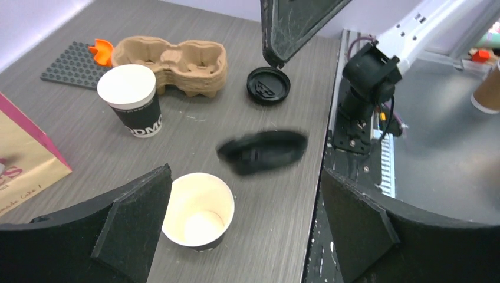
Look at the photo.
How far left or right of the fingertips is the cup @ <127, 82>?
19.2 centimeters left to line up with the cup @ <127, 82>.

Tell me how far the end effector's fingertips are from the lid @ <267, 82>.
My estimate: 43.0 centimeters.

Measured only along the gripper's pointing direction, how far away from the fingertips is the cup @ <127, 82>?
25.1 centimeters forward.

